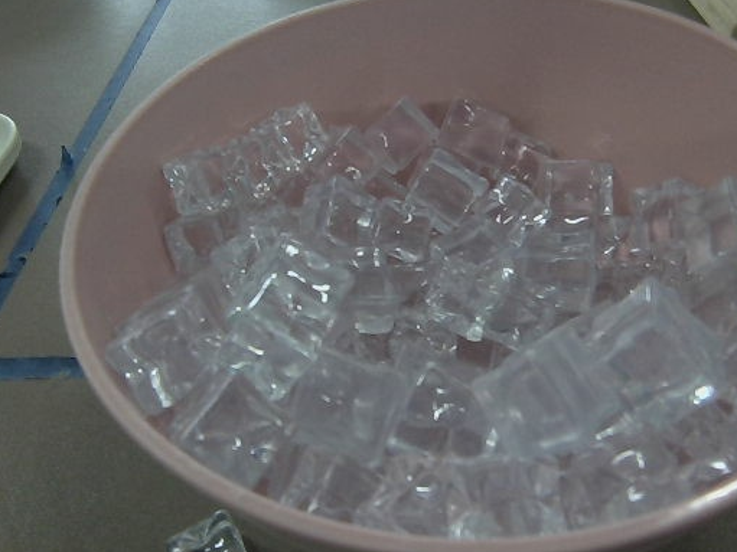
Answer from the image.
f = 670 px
Question: Find the real distance, not the image one, between the spot at pixel (731, 381) and the spot at pixel (680, 356).
Answer: 17 mm

Question: Figure out whether the spot at pixel (548, 499) or the spot at pixel (95, 476) is nearer the camera.
Options: the spot at pixel (548, 499) | the spot at pixel (95, 476)
Answer: the spot at pixel (548, 499)

Question: What distance is the spot at pixel (501, 26) from the camera at?
Options: 846 mm | 447 mm | 236 mm
Answer: 236 mm

Question: please estimate depth for the spot at pixel (707, 454)
Options: 234 mm | 145 mm
Answer: 145 mm

Question: How far apart, point to point, are the spot at pixel (116, 45) and the spot at pixel (501, 26)?
Options: 300 mm | 1041 mm | 559 mm | 1939 mm
Answer: 300 mm

Question: Which has the larger distance to the camera, the spot at pixel (116, 45) or the spot at pixel (731, 381)?
Options: the spot at pixel (731, 381) | the spot at pixel (116, 45)
Answer: the spot at pixel (116, 45)

Question: What's the depth of the spot at pixel (680, 356) in this frame?
Options: 148 mm | 91 mm | 242 mm
Answer: 148 mm

Question: How far apart are the spot at pixel (95, 476) and the spot at pixel (707, 454) in real space, point to point?
Options: 189 mm | 83 mm | 125 mm | 284 mm
Answer: 189 mm

